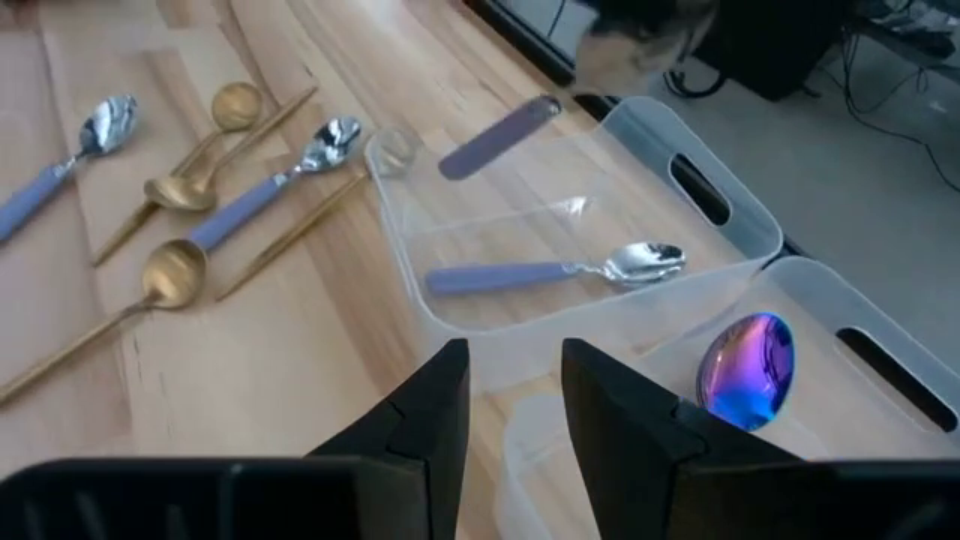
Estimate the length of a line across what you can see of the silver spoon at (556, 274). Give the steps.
Physical span: about 16.3 cm
Endpoints: (429, 291), (685, 258)
Span in the image = sqrt((685 - 429)^2 + (291 - 258)^2) = 258 px
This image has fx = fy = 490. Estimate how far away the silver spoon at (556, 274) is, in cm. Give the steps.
Depth = focal length * physical span / span in the image = 490 * 16.3 / 258 = 31.0 cm
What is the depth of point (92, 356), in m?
0.247
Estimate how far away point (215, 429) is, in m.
0.232
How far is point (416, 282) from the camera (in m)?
0.296
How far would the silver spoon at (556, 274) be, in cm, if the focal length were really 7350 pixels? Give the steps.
Depth = focal length * physical span / span in the image = 7350 * 16.3 / 258 = 464.4 cm
